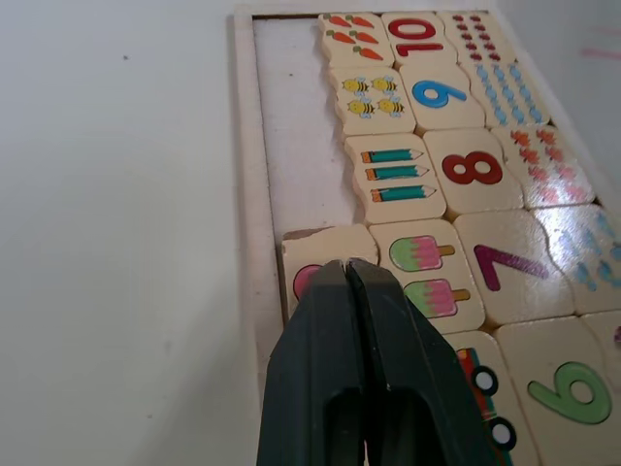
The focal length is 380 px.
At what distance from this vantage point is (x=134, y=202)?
0.120 meters

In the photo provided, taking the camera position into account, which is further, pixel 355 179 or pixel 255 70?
pixel 255 70

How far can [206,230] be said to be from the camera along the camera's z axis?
4.61 inches

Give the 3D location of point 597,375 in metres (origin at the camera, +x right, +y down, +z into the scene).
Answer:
(0.076, 0.038, 0.101)

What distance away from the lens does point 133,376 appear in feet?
0.314

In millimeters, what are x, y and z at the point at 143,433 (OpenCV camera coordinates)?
(-40, 48, 90)

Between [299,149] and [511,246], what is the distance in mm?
76

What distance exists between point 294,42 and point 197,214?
0.302 feet

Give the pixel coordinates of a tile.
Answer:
(316, 261)

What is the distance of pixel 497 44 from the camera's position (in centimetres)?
17.1

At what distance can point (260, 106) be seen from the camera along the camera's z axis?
142 mm

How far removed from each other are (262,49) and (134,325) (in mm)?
120

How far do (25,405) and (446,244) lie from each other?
12.0 cm

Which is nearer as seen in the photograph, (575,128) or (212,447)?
(212,447)

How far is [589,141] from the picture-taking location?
15.0 centimetres

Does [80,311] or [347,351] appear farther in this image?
[80,311]

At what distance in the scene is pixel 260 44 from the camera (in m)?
0.161

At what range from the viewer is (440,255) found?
0.376ft
